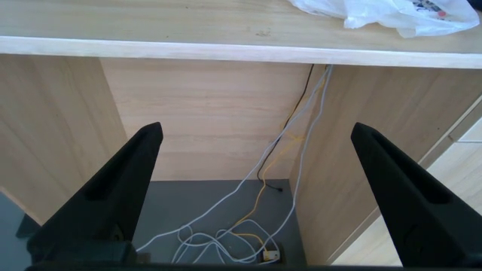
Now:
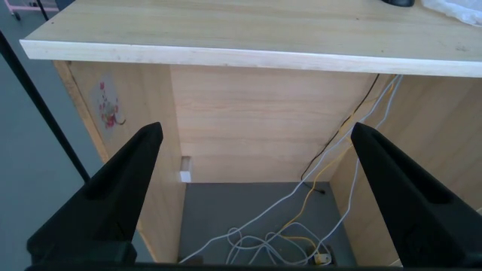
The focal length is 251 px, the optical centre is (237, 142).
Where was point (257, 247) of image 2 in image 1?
[206, 244]
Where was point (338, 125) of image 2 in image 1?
[284, 121]
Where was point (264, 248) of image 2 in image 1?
[213, 245]
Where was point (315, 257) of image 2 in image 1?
[263, 253]
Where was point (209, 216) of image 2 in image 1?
[162, 211]
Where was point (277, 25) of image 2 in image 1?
[78, 15]
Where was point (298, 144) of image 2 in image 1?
[248, 140]
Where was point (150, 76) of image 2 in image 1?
[55, 71]
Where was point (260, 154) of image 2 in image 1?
[212, 151]
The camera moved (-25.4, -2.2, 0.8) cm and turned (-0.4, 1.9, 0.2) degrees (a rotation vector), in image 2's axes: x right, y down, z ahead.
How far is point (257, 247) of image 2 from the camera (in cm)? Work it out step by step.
In image 1: (206, 244)
Lens distortion: small
With the camera's turn undone = (206, 244) rotated by (0.4, -1.9, -0.2) degrees = (198, 243)
Shift in x = 198 - 257 = -59 px
Pixels from centre = 198 - 237 = -39 px
Depth = (focal length * move right - pixels from centre * move ahead) / shift = (251 * (-25.4) - (-39) * 0.8) / (-59) = (-6375.4 - (-31.2)) / (-59) = -6344.2 / (-59) = 107.5 cm
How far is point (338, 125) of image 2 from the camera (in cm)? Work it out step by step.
In image 1: (284, 121)
Lens distortion: small
With the camera's turn undone = (284, 121) rotated by (0.4, -1.9, -0.2) degrees = (275, 119)
Shift in x = 275 - 338 = -63 px
Pixels from centre = 275 - 237 = 38 px
Depth = (focal length * move right - pixels from centre * move ahead) / shift = (251 * (-25.4) - 38 * 0.8) / (-63) = (-6375.4 - 30.4) / (-63) = -6405.8 / (-63) = 101.7 cm
